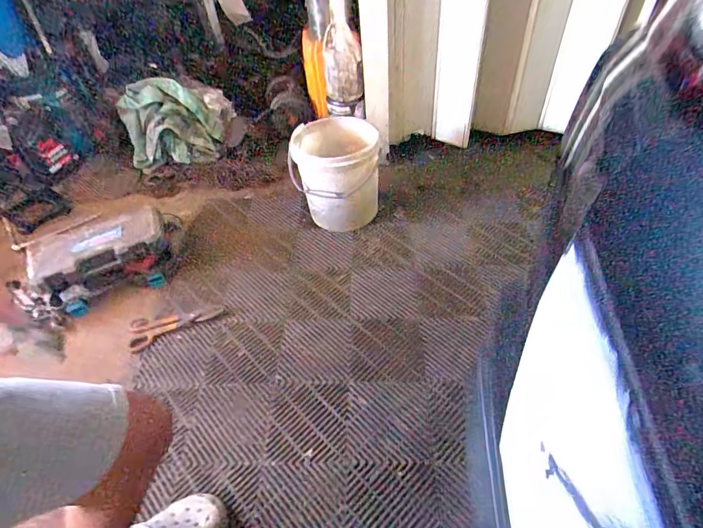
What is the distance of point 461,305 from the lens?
1.260 m

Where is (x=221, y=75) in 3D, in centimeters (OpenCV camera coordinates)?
(-64.9, -93.9, 204.5)

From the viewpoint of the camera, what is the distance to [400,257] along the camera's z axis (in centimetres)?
140.5

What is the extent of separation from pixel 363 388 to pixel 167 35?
1.864 metres

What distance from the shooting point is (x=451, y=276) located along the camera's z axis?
133.3cm

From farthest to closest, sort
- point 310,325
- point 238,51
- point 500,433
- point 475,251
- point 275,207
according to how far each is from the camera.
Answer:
1. point 238,51
2. point 275,207
3. point 475,251
4. point 310,325
5. point 500,433

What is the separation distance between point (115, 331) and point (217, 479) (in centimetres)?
56.9

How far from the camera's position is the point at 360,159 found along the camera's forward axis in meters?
1.212

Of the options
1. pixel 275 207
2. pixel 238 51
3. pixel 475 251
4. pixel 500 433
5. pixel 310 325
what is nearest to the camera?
pixel 500 433

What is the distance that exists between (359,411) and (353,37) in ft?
4.317

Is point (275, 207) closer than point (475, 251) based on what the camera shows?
No

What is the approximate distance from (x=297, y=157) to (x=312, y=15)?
66.5cm

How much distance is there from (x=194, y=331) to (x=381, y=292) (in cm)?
58.8

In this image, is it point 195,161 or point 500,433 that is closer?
point 500,433

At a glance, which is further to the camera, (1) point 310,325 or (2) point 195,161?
(2) point 195,161

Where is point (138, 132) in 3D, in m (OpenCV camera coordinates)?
(-0.894, -0.555, 1.726)

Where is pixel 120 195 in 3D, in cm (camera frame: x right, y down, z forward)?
(-99.7, -29.6, 177.2)

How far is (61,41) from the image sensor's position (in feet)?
5.791

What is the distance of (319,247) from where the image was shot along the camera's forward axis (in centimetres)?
148.4

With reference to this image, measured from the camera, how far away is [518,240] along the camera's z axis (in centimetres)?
135.4

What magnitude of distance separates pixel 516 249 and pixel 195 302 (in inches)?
41.19

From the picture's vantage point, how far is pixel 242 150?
5.676 ft

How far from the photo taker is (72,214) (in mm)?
1633
